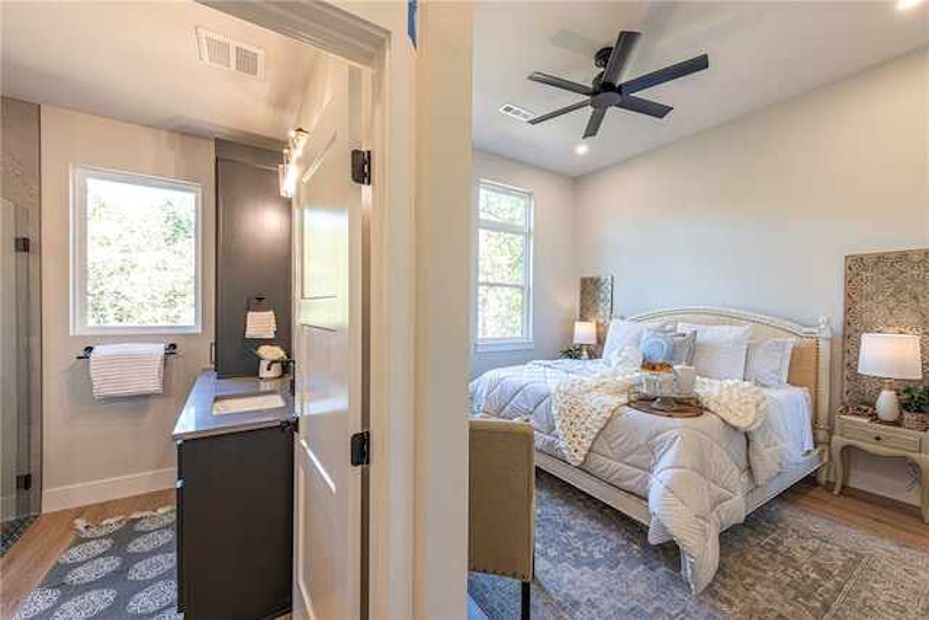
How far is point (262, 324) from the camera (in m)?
2.68
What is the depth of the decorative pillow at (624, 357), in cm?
340.6
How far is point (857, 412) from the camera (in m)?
2.74
